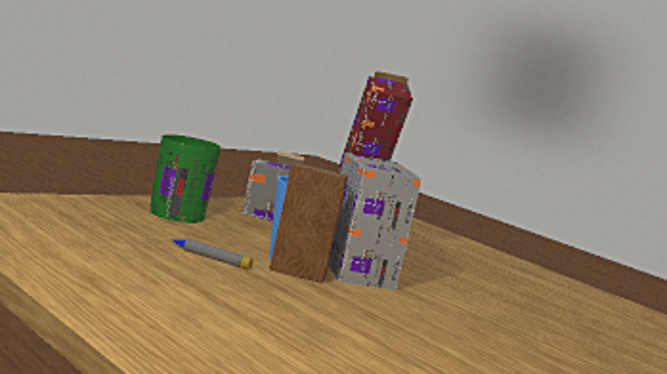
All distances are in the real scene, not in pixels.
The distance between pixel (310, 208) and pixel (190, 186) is 212 mm.
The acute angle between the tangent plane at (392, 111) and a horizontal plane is 67°.
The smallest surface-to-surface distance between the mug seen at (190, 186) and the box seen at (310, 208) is 166 mm.
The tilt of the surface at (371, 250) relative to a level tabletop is 90°.
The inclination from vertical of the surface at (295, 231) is 0°.
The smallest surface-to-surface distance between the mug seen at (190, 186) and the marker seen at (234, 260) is 117 mm.
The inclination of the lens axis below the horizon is 10°.
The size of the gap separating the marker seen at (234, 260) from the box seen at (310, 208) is 22 mm.
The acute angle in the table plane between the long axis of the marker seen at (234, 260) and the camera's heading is 74°.
